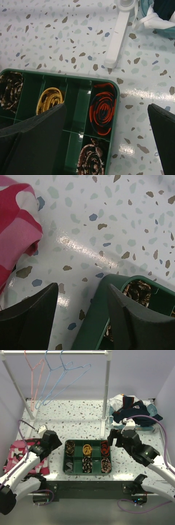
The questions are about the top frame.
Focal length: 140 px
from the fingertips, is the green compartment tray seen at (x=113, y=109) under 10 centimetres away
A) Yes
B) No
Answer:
B
